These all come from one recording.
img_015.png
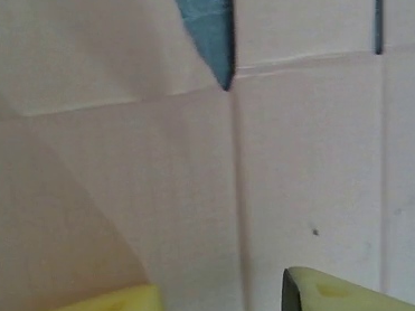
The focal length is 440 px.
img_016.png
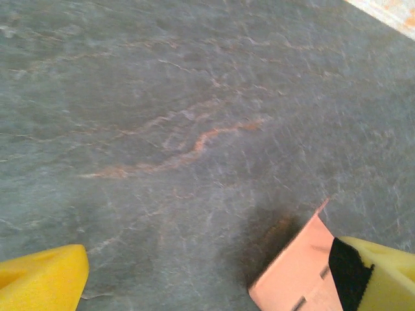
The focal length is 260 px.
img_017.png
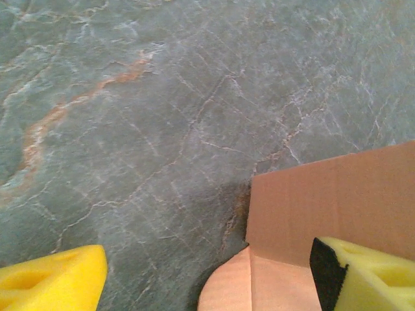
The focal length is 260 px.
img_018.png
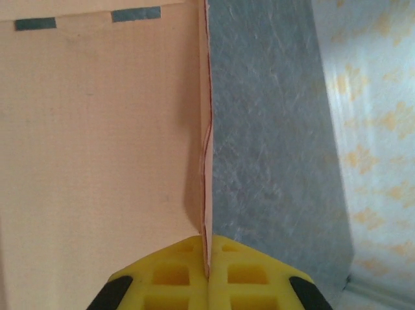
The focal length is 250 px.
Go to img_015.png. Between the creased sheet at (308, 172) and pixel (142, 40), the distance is 4.9 cm.
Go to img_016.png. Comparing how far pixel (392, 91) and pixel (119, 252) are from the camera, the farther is pixel (392, 91).
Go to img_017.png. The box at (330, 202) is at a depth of 9.6 cm.
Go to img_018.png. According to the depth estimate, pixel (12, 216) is 11.7 cm from the camera.
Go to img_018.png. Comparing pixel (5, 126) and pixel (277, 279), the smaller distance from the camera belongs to pixel (277, 279).
